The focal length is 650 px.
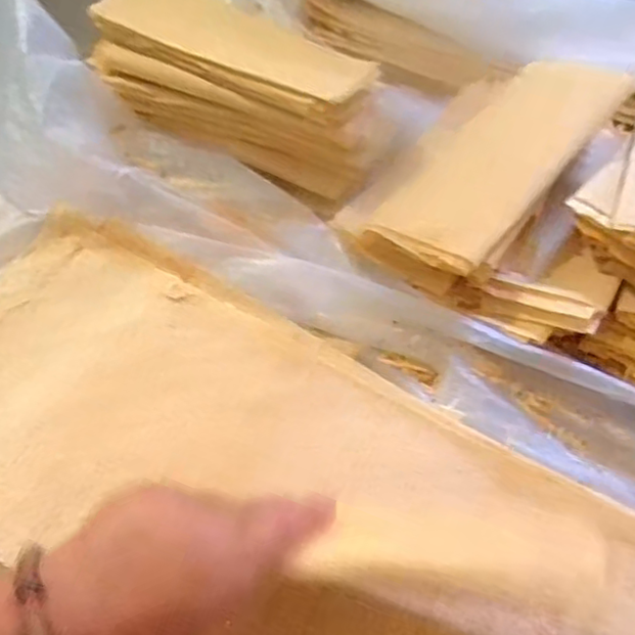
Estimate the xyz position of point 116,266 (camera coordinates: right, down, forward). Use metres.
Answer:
(-0.176, -0.044, 0.560)

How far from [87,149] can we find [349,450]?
0.35 meters

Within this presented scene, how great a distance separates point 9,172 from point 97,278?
150mm

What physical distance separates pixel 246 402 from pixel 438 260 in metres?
0.19

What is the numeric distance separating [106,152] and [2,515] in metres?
0.33

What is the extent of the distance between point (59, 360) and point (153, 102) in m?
0.29

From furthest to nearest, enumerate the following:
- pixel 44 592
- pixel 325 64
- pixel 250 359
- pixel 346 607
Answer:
pixel 325 64 > pixel 250 359 > pixel 346 607 > pixel 44 592

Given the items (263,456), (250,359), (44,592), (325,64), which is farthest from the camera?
(325,64)

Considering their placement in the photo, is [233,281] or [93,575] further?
[233,281]

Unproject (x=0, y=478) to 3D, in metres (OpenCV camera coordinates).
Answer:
(-0.226, 0.114, 0.434)

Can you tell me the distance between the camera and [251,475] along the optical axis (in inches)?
18.02

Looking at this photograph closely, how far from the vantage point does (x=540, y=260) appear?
1.900 ft

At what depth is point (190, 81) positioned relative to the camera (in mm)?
645

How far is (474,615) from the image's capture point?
1.365ft

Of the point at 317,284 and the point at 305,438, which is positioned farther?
the point at 317,284

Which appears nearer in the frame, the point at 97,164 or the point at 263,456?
the point at 263,456

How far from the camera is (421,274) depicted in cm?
56.2

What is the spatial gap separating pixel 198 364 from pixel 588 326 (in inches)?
11.92

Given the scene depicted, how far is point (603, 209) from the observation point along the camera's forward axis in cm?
55.2

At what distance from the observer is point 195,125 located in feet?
2.16

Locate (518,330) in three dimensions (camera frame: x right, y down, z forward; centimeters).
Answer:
(16.0, 1.3, 54.1)

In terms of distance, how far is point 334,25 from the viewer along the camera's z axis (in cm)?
80.2

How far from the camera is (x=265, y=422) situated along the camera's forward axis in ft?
1.60
